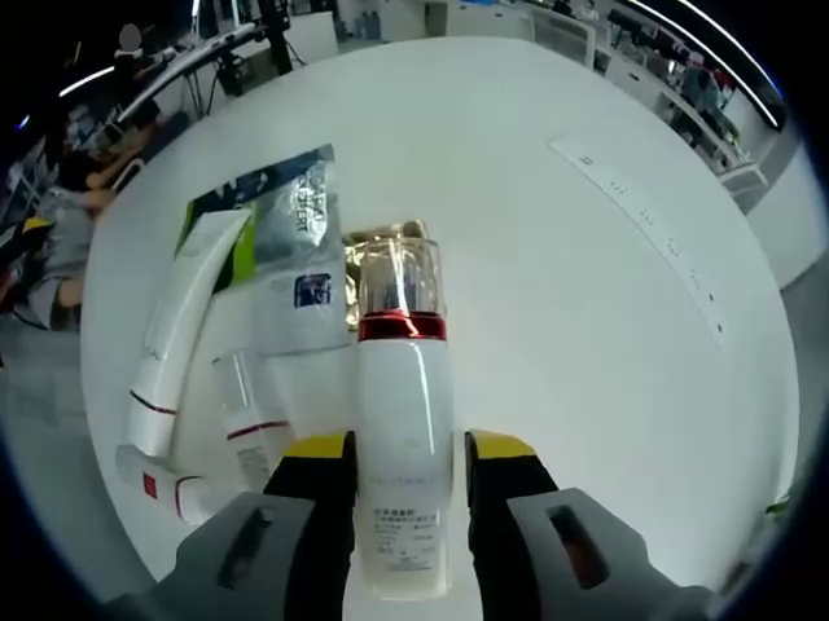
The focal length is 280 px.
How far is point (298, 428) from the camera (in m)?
0.129
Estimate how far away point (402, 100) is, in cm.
24.2
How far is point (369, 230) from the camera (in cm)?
17.0
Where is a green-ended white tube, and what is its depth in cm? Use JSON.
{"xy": [181, 311], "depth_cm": 13.2}
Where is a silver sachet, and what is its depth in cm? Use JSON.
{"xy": [298, 246], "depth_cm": 16.5}
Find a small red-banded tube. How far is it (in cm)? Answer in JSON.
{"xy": [246, 408], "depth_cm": 10.7}
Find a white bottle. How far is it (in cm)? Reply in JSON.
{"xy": [404, 427], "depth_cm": 9.4}
